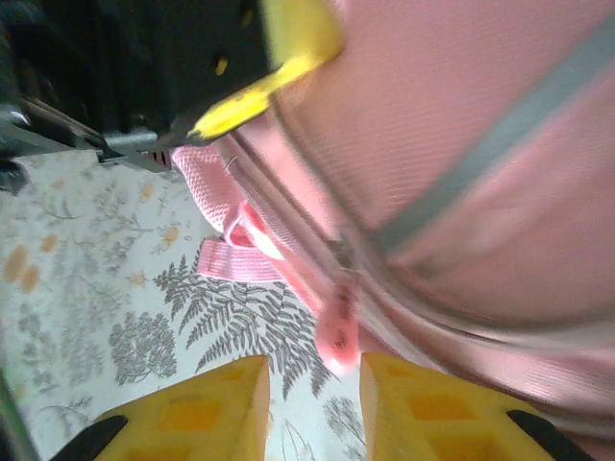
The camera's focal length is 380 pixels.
1. Estimate the real-world distance between the point at (155, 274) and the point at (341, 376).
(A) 167 mm (B) 322 mm
A
2. Range to the point at (61, 105)?
(A) 62 mm (B) 40 mm (C) 26 mm (D) 96 mm
D
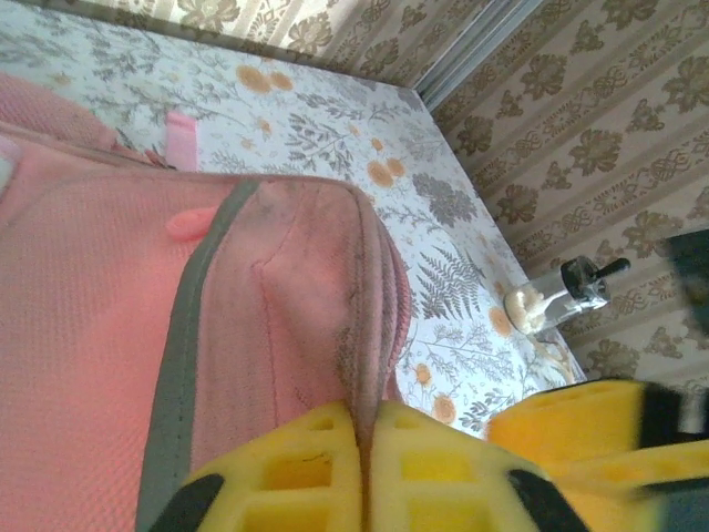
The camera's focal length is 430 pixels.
3. Estimate the real-world distance between the point at (571, 483) and the point at (55, 207).
(A) 251 mm (B) 755 mm (C) 435 mm (D) 145 mm
A
4. Range to the point at (437, 27)?
(A) 1350 mm (B) 648 mm
B
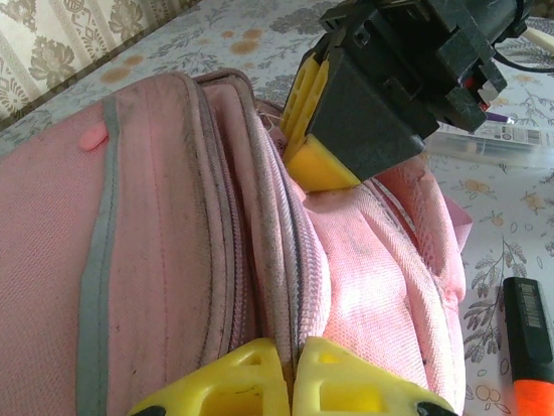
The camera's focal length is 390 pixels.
5. Estimate the real-world distance between the point at (418, 261) and the point at (106, 264).
(A) 118 mm (B) 453 mm (C) 231 mm
A
6. Range to the point at (260, 326)?
(A) 59 mm (B) 101 mm
B
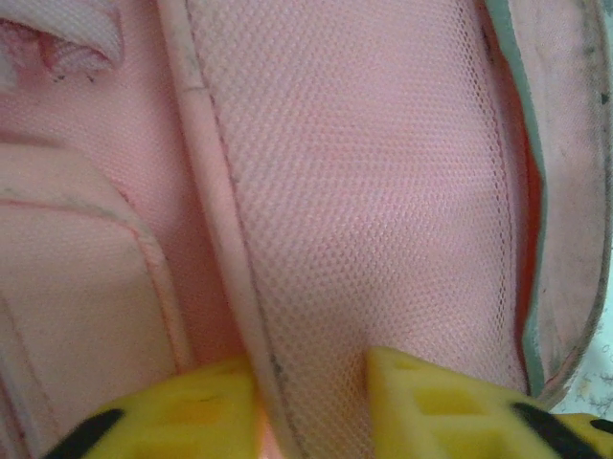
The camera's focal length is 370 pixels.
7. Estimate the real-world distance between the point at (398, 212) and the point at (536, 287).
(A) 13 mm (B) 23 mm (C) 72 mm (D) 41 mm
C
8. Range to the point at (180, 40)?
(A) 74 mm (B) 37 mm
A
